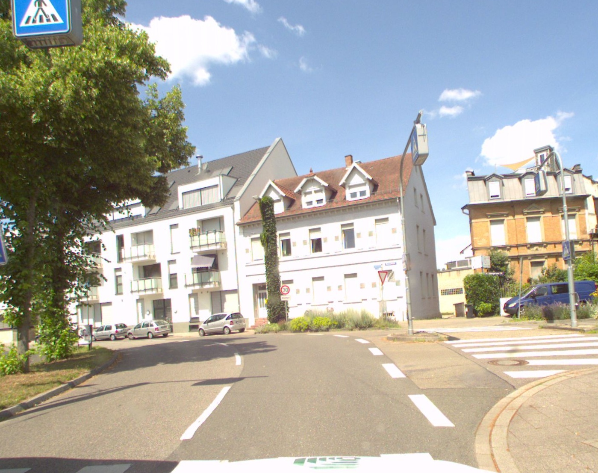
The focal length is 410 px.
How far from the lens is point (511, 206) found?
98.4ft

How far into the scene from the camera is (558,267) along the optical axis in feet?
94.7

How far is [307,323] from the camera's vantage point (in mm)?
23144

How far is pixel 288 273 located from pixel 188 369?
71.8 feet

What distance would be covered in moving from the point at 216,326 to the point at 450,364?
24.0 meters

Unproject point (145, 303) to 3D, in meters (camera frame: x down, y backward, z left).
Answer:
(6.09, -38.30, 14.00)

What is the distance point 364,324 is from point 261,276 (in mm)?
13371

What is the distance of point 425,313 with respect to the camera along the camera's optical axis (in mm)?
31505

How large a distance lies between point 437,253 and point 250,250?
17.3m

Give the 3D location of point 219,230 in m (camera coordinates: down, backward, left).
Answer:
(-0.36, -36.19, 6.64)

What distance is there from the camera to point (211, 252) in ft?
115

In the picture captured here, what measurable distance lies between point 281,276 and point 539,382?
21.4 meters

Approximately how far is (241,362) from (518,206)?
26497 millimetres

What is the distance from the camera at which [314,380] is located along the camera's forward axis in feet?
23.7

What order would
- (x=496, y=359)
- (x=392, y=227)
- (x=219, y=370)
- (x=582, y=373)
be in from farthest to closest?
(x=392, y=227), (x=219, y=370), (x=496, y=359), (x=582, y=373)

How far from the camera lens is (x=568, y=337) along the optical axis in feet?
35.3

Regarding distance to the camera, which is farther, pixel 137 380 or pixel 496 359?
pixel 137 380

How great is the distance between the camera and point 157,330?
108ft

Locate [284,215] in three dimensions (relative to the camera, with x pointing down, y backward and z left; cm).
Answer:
(-145, -3242, 101)

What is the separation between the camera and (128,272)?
130ft

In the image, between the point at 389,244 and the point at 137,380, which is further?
the point at 389,244

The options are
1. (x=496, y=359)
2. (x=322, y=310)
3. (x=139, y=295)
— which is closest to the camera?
(x=496, y=359)

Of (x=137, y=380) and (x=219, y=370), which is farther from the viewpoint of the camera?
(x=219, y=370)
